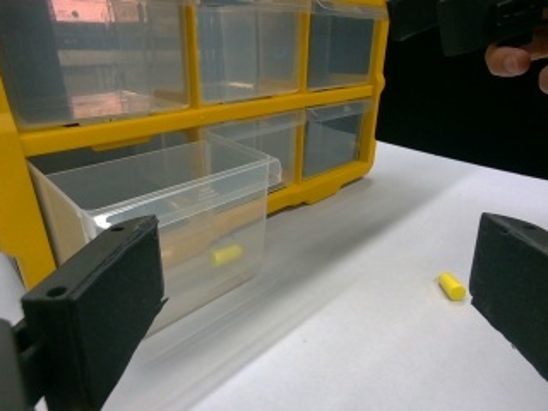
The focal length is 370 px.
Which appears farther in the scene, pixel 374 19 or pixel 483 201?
pixel 483 201

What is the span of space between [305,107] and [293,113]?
0.018m

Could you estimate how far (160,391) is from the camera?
203 millimetres

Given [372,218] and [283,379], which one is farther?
[372,218]

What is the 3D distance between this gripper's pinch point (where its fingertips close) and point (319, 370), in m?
0.138

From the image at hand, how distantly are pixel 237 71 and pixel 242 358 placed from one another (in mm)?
221

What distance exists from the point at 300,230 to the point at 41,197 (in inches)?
8.72

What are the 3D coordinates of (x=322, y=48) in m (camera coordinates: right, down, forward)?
(0.049, -0.157, 0.370)

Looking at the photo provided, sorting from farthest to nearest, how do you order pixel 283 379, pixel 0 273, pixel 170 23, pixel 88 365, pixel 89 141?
pixel 0 273 > pixel 170 23 > pixel 89 141 > pixel 283 379 > pixel 88 365

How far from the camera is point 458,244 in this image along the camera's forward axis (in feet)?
1.154

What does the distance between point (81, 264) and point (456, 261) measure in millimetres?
325

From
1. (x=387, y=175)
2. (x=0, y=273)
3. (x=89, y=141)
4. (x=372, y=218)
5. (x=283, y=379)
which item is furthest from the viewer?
(x=387, y=175)

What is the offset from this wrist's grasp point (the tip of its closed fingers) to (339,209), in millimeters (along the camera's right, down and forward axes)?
(59, -3, 297)

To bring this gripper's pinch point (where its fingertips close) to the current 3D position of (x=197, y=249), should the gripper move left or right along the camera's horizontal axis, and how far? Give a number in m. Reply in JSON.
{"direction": "left", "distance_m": 0.060}

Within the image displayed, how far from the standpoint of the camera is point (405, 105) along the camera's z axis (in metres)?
0.917

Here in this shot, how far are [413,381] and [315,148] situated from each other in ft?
0.860

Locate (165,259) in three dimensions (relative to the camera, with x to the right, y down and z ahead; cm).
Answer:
(-6.1, 3.1, 21.4)

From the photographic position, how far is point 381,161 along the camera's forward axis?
56.5 centimetres

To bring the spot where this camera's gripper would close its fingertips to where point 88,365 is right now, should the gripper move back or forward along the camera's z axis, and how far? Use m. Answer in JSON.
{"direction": "back", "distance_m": 0.049}

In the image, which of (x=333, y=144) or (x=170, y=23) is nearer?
(x=170, y=23)

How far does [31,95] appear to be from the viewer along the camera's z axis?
215mm

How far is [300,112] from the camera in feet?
1.193

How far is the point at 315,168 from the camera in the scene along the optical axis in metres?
0.423

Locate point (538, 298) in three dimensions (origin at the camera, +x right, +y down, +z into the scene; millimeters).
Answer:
(55, 19, 75)

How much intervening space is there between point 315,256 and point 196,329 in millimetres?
126

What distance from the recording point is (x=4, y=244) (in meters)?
0.211

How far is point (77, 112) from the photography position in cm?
23.4
